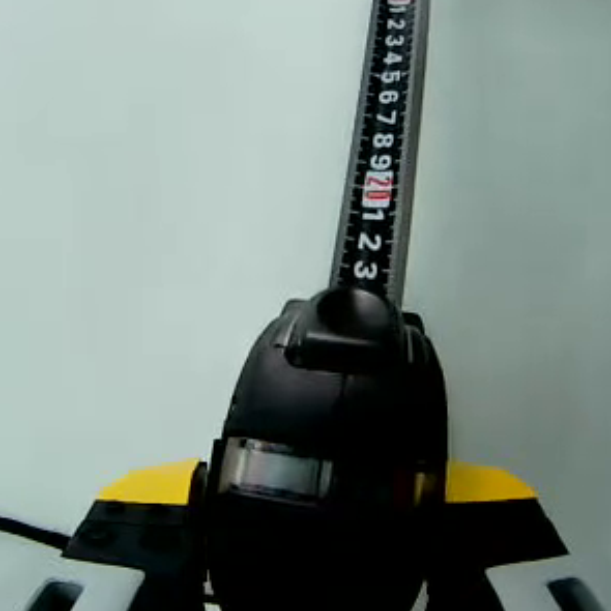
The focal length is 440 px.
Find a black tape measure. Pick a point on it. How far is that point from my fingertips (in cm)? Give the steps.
Where the fingertips would meet: pixel (348, 455), depth ≈ 11.6 cm
Black tape measure: pixel (367, 262), depth ≈ 15.8 cm
Forward = object depth - fingertip depth = 15.8 - 11.6 = 4.2 cm
Right of the fingertips ≈ 0.8 cm
Down from the fingertips ≈ -5.4 cm
Distance = √(forward² + right² + down²) = √(4.2² + 0.8² + (-5.4)²) = 6.9 cm
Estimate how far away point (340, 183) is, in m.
0.170
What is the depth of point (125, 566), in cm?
5.5
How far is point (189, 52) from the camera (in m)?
0.194
